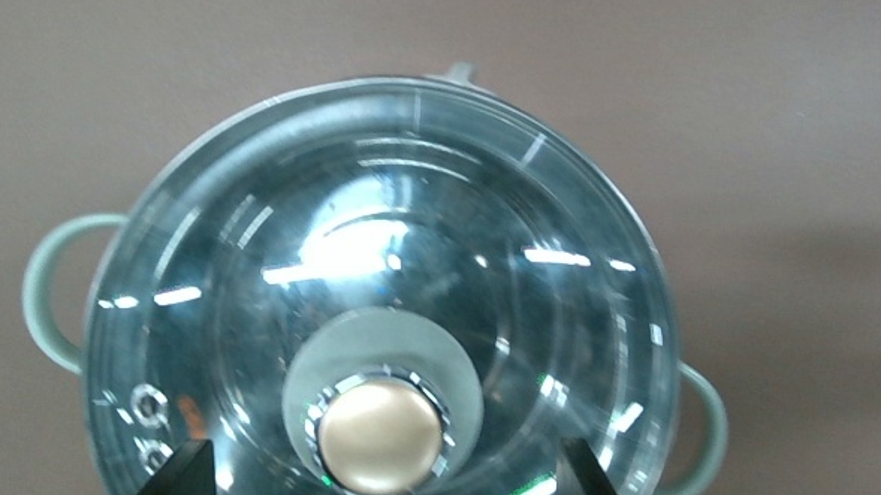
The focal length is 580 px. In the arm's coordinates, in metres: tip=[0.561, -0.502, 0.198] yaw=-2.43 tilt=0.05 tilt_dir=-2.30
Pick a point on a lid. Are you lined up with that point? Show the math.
Lid: at (383, 349)
Where the gripper would land: (388, 426)
Error right in the picture ≈ -0.001 m
Error up in the picture ≈ 0.018 m
Picture right, in the arm's axes = (cos(yaw), sin(yaw)) = (cos(-2.43), sin(-2.43)) = (-0.757, -0.653)
Picture up, in the arm's axes = (-sin(yaw), cos(yaw)) = (0.653, -0.757)
Move = error right × picture right + error up × picture up = -0.001 × (-0.757, -0.653) + 0.018 × (0.653, -0.757) = (0.013, -0.013) m
Goal = tip + move = (0.561, -0.502) + (0.013, -0.013) = (0.574, -0.515) m
Distance to move = √(0.013² + (-0.013)²) = 0.018 m
Lined up (within 0.02 m)? 0.018 < 0.02, so yes
